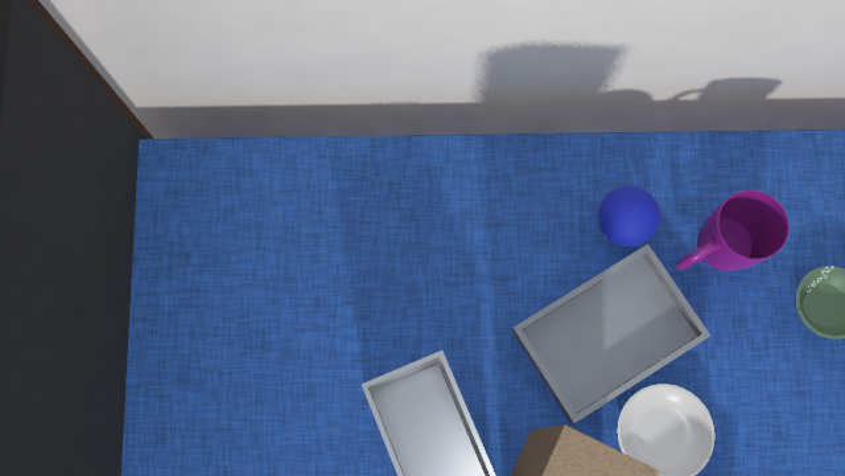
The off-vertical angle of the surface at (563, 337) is 90°.
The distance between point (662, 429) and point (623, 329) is 11.2cm.
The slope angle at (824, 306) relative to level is 0°.
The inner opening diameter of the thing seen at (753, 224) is 7.1cm.
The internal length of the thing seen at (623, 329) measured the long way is 16.3cm.
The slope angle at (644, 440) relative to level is 1°.
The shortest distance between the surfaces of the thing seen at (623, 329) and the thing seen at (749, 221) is 1.2cm.
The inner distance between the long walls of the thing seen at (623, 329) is 10.5cm.
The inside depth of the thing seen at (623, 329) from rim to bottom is 1.9cm.
